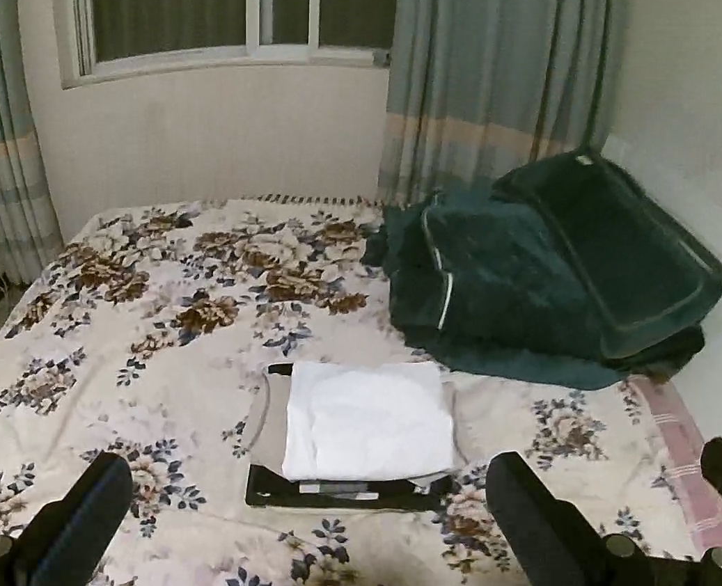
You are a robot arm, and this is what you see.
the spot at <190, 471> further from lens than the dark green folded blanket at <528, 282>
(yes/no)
No.

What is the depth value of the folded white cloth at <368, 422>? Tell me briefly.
Depth: 534 mm.

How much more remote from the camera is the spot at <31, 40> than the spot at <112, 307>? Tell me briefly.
The spot at <31, 40> is 233 mm farther back.

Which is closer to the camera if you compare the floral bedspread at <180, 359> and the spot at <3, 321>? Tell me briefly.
That's the floral bedspread at <180, 359>.

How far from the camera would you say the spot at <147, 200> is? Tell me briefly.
It's roughly 1593 mm from the lens.

